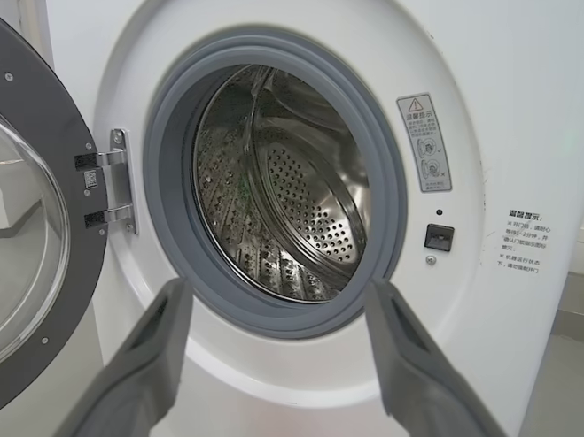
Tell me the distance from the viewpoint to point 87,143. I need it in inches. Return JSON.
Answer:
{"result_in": 20.4}
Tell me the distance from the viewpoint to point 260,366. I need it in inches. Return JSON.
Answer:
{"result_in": 20.6}
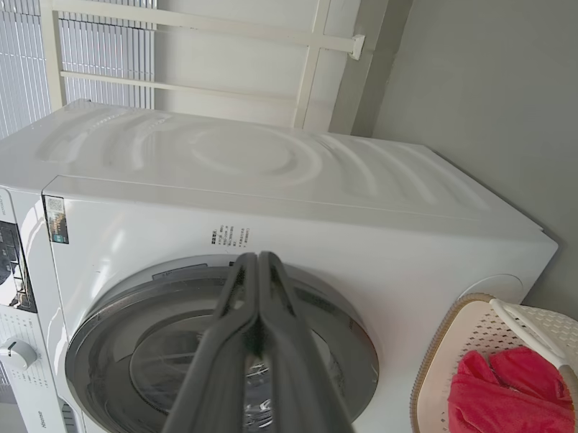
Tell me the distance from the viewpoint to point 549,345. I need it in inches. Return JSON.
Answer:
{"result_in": 15.2}
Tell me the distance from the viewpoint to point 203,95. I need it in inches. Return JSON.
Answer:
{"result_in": 53.0}
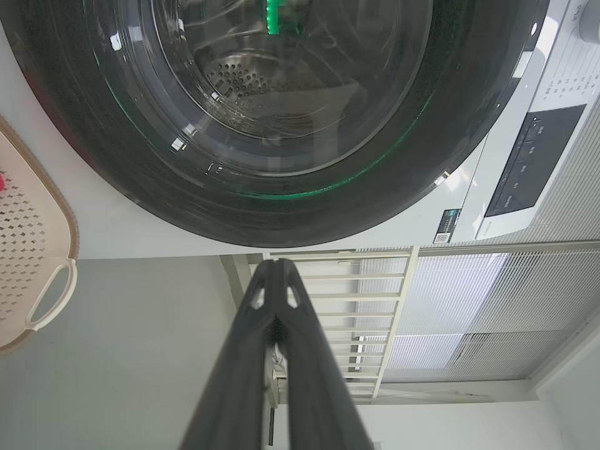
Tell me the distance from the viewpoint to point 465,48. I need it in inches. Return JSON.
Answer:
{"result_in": 11.1}
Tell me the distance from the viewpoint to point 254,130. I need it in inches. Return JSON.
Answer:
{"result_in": 15.2}
